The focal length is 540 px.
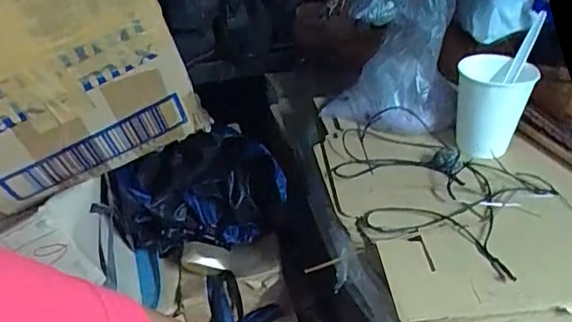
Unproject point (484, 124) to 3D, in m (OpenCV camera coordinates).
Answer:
(0.190, -0.035, 0.512)

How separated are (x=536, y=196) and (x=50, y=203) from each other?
433mm

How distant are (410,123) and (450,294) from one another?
216 millimetres

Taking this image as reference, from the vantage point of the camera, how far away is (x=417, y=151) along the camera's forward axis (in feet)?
1.798

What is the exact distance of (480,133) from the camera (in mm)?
519

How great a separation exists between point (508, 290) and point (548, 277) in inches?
1.35

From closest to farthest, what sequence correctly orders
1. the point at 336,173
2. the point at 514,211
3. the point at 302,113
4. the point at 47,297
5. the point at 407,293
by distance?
1. the point at 47,297
2. the point at 407,293
3. the point at 514,211
4. the point at 336,173
5. the point at 302,113

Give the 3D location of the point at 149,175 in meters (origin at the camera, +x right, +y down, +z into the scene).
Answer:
(-0.139, 0.015, 0.545)

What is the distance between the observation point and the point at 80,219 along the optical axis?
51.6cm

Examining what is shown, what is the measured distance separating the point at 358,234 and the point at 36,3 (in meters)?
0.303

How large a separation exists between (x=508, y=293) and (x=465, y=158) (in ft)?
0.563

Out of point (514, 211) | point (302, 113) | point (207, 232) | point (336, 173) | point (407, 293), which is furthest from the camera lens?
point (302, 113)

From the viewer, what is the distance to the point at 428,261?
1.401 ft

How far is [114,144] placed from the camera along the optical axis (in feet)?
1.535

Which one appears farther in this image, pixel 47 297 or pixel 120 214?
pixel 120 214

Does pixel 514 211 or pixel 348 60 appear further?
pixel 348 60

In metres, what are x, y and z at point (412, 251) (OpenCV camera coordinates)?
(0.103, 0.074, 0.439)

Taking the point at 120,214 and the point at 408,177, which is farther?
the point at 120,214

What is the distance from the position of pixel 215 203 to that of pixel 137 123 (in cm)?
14.1

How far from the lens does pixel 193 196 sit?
0.555 m

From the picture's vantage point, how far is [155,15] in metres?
0.369

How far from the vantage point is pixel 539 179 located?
501 millimetres

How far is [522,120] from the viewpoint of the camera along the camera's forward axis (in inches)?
21.66
